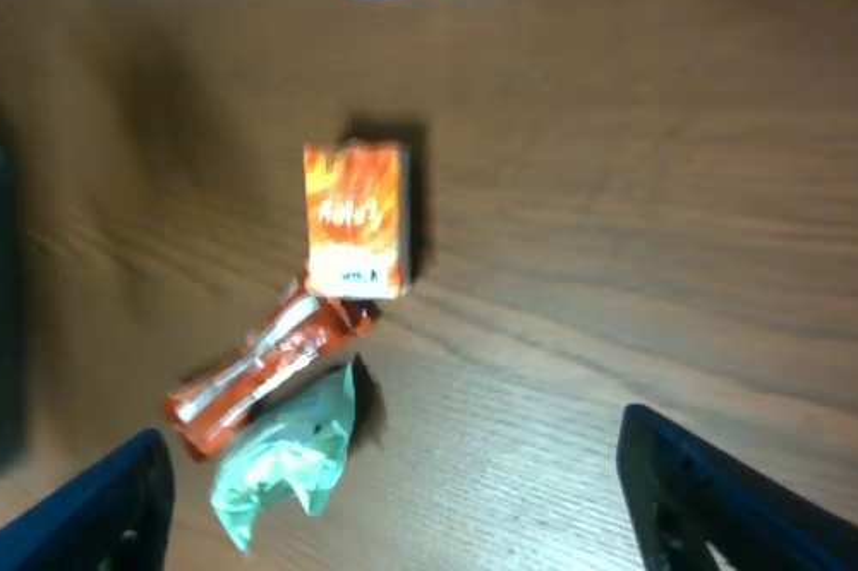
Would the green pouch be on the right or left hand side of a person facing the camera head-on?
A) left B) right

B

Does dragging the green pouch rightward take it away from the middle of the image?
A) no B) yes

A

